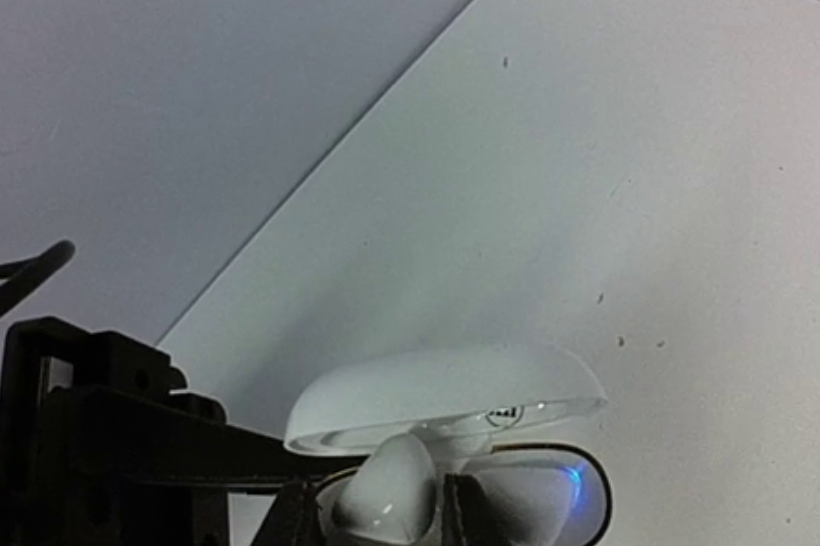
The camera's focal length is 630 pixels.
Q1. Suppose the wrist-camera picture is spun 180 degrees. Of the lid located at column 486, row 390 or the earbud located at column 385, row 504, which ends up closer to the image's top?
A1. the earbud

Q2. If the photo is cropped starting at the upper edge, would the lid be removed before the earbud located at column 385, row 504?
A2. yes

